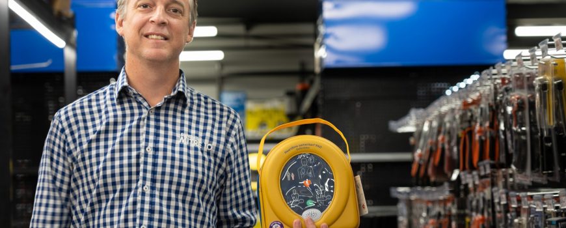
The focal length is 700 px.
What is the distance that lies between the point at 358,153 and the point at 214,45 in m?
6.03

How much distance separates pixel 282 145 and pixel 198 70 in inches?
471

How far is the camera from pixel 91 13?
19.7 ft

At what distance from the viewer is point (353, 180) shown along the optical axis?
2068mm

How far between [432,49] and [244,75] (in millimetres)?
7596

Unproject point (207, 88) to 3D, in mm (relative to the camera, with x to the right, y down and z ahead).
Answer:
(-1529, -510, 14281)

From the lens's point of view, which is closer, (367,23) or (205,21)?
(367,23)

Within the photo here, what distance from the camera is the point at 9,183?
2.78 m

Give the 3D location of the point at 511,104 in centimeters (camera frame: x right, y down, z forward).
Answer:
(104, -4, 319)

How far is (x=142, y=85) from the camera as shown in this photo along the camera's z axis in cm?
201

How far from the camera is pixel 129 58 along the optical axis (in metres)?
2.02

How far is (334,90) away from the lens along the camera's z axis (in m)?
6.62

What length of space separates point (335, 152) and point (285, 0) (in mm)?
7491

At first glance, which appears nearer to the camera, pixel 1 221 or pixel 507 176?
pixel 1 221

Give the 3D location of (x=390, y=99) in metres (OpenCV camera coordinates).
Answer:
(1.02, -0.13, 6.66)

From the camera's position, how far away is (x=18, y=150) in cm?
388

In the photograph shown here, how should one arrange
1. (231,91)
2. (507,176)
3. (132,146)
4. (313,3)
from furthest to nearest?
(231,91)
(313,3)
(507,176)
(132,146)

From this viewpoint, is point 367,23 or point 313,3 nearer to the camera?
point 367,23

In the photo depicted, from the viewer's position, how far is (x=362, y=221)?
628 centimetres

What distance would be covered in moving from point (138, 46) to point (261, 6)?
312 inches

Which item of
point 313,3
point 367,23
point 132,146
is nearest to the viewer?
point 132,146

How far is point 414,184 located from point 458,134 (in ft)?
5.86

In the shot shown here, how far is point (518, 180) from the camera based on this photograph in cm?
314
